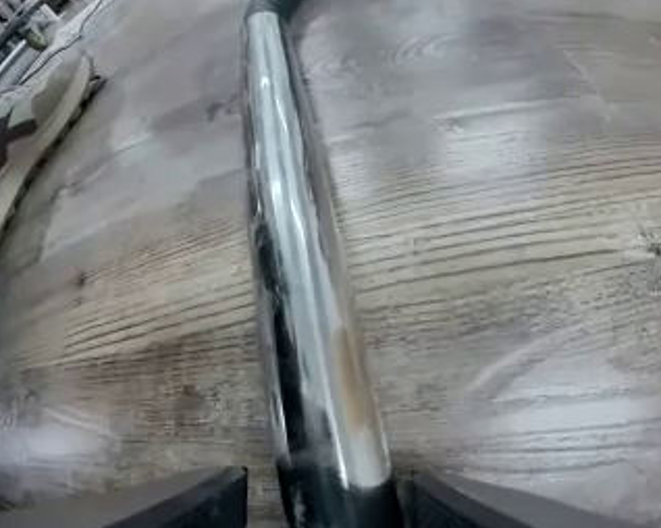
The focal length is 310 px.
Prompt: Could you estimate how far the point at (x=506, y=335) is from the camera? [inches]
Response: 4.2 inches.

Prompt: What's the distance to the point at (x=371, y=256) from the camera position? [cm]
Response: 13.4 centimetres.

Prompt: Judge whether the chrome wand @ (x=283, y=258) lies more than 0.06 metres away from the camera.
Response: Yep.

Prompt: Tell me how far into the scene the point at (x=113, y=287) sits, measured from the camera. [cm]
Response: 17.2 centimetres.

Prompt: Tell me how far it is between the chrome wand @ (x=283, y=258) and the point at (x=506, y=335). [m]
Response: 0.087 metres.

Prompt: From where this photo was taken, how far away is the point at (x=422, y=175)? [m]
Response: 0.145 metres.

